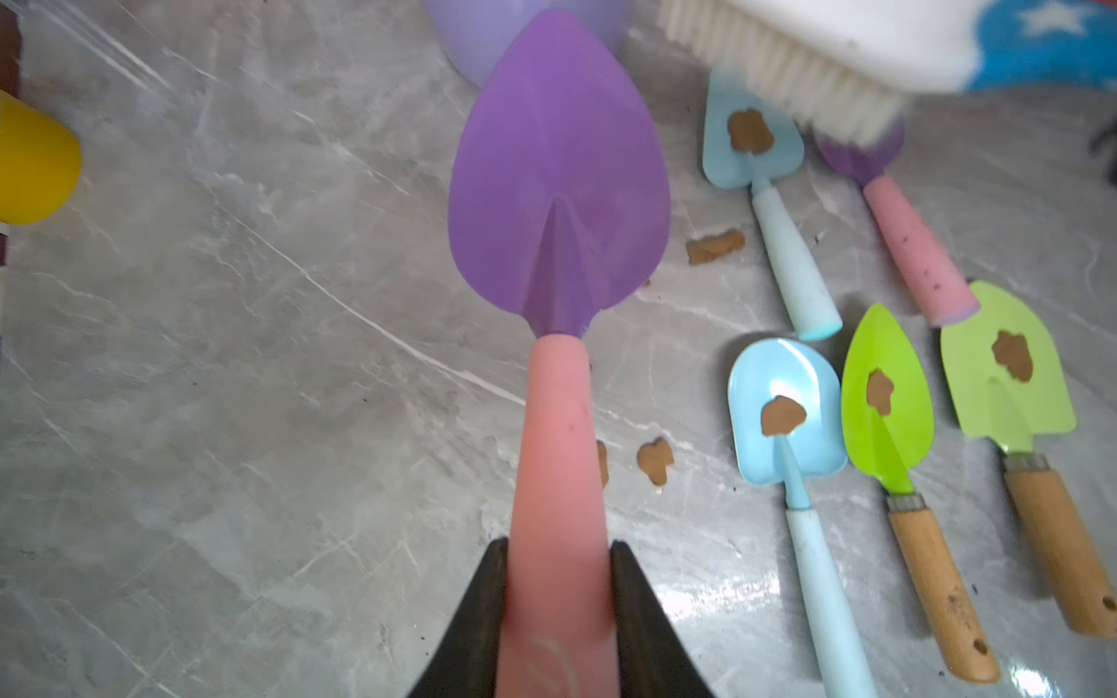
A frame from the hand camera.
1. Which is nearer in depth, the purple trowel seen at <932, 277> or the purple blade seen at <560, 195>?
the purple blade
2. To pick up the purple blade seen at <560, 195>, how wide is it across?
around 7.5cm
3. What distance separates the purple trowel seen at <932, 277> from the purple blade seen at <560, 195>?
around 26.2cm
